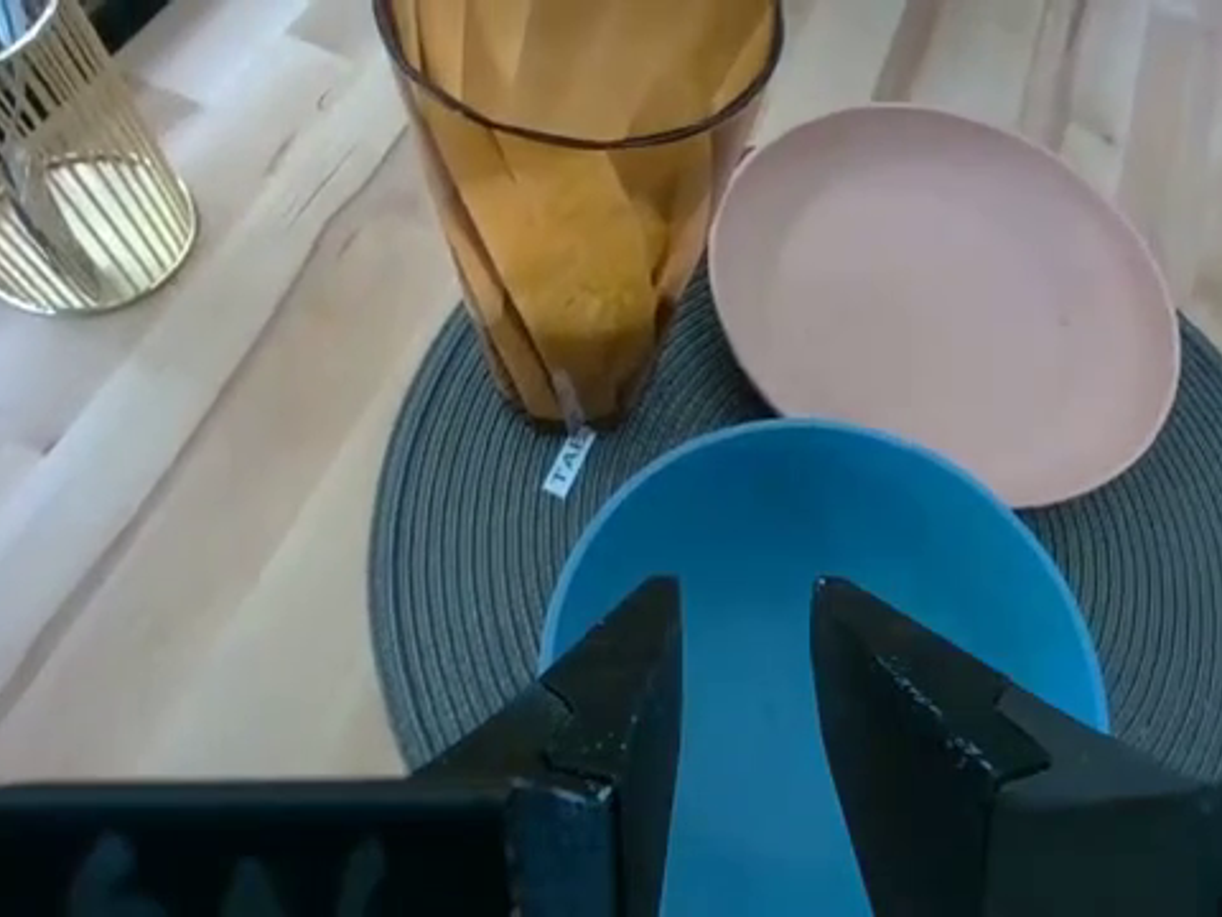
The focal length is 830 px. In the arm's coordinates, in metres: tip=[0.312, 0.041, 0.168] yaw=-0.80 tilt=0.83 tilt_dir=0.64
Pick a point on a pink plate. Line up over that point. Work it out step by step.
Pink plate: at (940, 294)
Where the gripper would land: (634, 773)
Error right in the picture ≈ 0.129 m
Error up in the picture ≈ 0.197 m
Picture right, in the arm's axes = (cos(yaw), sin(yaw)) = (cos(-0.80), sin(-0.80)) = (0.697, -0.717)
Picture up, in the arm's axes = (-sin(yaw), cos(yaw)) = (0.717, 0.697)
Move = error right · picture right + error up · picture up = 0.129 · (0.697, -0.717) + 0.197 · (0.717, 0.697) = (0.231, 0.045) m
Target = tip + move = (0.312, 0.041) + (0.231, 0.045) = (0.543, 0.086) m
Distance to move = √(0.231² + 0.045²) = 0.235 m
Lined up to begin with (within 0.02 m)? 0.235 ≥ 0.02, so no
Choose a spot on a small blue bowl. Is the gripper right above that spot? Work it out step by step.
Small blue bowl: at (782, 505)
Where the gripper would land: (634, 773)
Error right in the picture ≈ 0.041 m
Error up in the picture ≈ 0.073 m
Picture right, in the arm's axes = (cos(yaw), sin(yaw)) = (cos(-0.80), sin(-0.80)) = (0.697, -0.717)
Picture up, in the arm's axes = (-sin(yaw), cos(yaw)) = (0.717, 0.697)
Move = error right · picture right + error up · picture up = 0.041 · (0.697, -0.717) + 0.073 · (0.717, 0.697) = (0.081, 0.021) m
Target = tip + move = (0.312, 0.041) + (0.081, 0.021) = (0.393, 0.062) m
Distance to move = √(0.081² + 0.021²) = 0.084 m
Lined up (within 0.02 m)? 0.084 ≥ 0.02, so no
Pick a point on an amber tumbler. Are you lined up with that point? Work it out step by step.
Amber tumbler: at (579, 98)
Where the gripper would land: (634, 773)
Error right in the picture ≈ -0.030 m
Error up in the picture ≈ 0.166 m
Picture right, in the arm's axes = (cos(yaw), sin(yaw)) = (cos(-0.80), sin(-0.80)) = (0.697, -0.717)
Picture up, in the arm's axes = (-sin(yaw), cos(yaw)) = (0.717, 0.697)
Move = error right · picture right + error up · picture up = -0.030 · (0.697, -0.717) + 0.166 · (0.717, 0.697) = (0.098, 0.137) m
Target = tip + move = (0.312, 0.041) + (0.098, 0.137) = (0.410, 0.178) m
Distance to move = √(0.098² + 0.137²) = 0.168 m
Lined up (within 0.02 m)? 0.168 ≥ 0.02, so no
